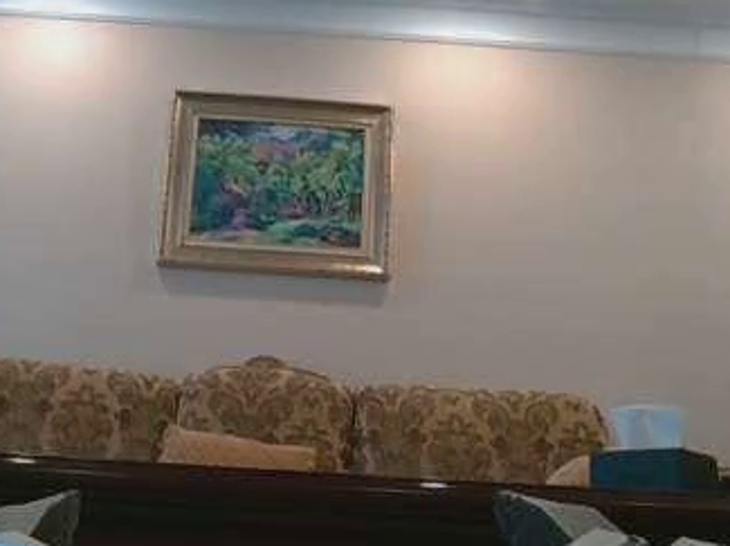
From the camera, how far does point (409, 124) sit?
3.30m

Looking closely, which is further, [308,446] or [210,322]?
[210,322]

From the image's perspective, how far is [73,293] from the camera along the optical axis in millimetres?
2898

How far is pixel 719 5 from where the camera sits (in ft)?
11.89

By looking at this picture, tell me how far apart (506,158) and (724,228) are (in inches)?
32.21

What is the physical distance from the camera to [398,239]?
3152 millimetres

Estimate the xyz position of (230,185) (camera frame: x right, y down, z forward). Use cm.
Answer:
(-48.0, -31.0, 310.6)

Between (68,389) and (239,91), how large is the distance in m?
1.31

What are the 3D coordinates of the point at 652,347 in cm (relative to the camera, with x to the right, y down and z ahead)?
(97.9, 26.0, 316.9)

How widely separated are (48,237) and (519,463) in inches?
67.55

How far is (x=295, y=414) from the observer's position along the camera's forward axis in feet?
8.58

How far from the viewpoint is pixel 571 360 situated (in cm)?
310.8

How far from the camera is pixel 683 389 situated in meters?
3.12

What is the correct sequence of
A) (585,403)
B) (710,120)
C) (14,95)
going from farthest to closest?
(710,120) → (14,95) → (585,403)

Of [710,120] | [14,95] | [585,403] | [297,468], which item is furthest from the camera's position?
[710,120]

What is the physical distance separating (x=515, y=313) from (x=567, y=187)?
1.730 feet

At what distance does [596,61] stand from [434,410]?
1.62m

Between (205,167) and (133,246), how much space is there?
386 millimetres

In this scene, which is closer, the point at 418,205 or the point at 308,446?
the point at 308,446

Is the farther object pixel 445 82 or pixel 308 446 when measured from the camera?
pixel 445 82

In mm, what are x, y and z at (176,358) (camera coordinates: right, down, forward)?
(-631, 287, 2887)

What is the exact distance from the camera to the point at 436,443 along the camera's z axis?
2608 mm

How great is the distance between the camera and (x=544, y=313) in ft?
10.33
